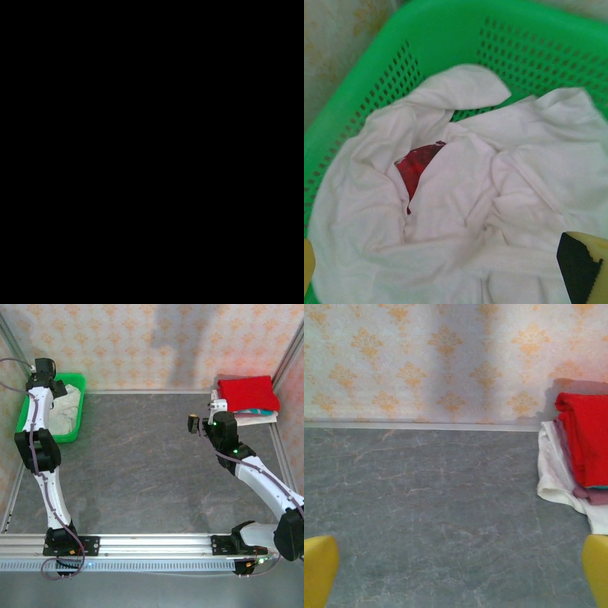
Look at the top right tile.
Prompt: Forward distance along the gripper's pointing direction, fingertips to the crumpled cream-white t-shirt at pixel x=485, y=190 (m)? Roughly is fine. Digits only.
Response: 0.12

Prompt: Where does the crumpled cream-white t-shirt at pixel x=485, y=190 sit, left or right, with respect to the gripper?
Response: right

